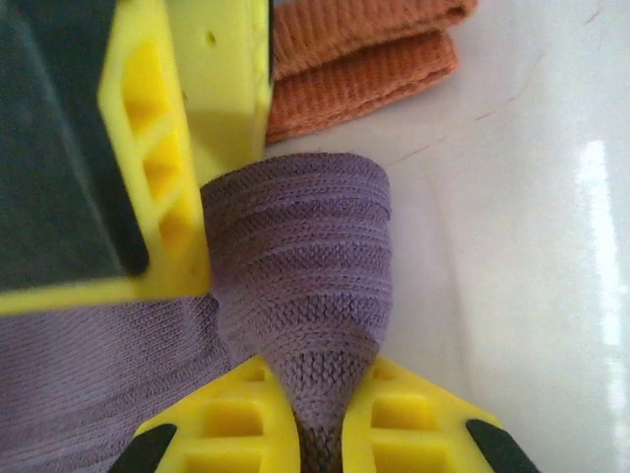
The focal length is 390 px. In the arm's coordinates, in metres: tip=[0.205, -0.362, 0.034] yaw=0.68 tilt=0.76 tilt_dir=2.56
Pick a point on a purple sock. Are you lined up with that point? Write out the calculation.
Purple sock: pixel (294, 256)
Going straight down, the gripper lands at: (337, 374)
Gap right in the picture ≈ 0.001 m
Gap up in the picture ≈ 0.026 m
Picture right, in the arm's axes = (cos(yaw), sin(yaw)) = (cos(0.68), sin(0.68)) = (0.778, 0.629)
Picture up, in the arm's axes = (-sin(yaw), cos(yaw)) = (-0.629, 0.778)
Move = gap right × picture right + gap up × picture up = 0.001 × (0.778, 0.629) + 0.026 × (-0.629, 0.778) = (-0.016, 0.021) m
Goal = tip + move = (0.205, -0.362) + (-0.016, 0.021) = (0.189, -0.341) m
Length of the move = √((-0.016)² + 0.021²) = 0.026 m
Lined up (within 0.02 m)? 0.026 ≥ 0.02, so no
